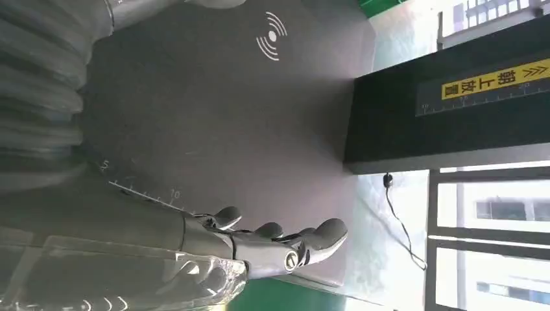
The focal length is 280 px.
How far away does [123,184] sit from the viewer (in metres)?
0.162

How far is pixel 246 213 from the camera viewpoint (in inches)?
9.17

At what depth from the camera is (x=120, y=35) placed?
166mm

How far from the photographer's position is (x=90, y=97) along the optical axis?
0.496ft

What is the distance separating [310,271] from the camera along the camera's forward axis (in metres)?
0.297

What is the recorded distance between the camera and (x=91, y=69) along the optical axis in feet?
0.500

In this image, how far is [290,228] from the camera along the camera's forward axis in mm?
277

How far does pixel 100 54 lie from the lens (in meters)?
0.157
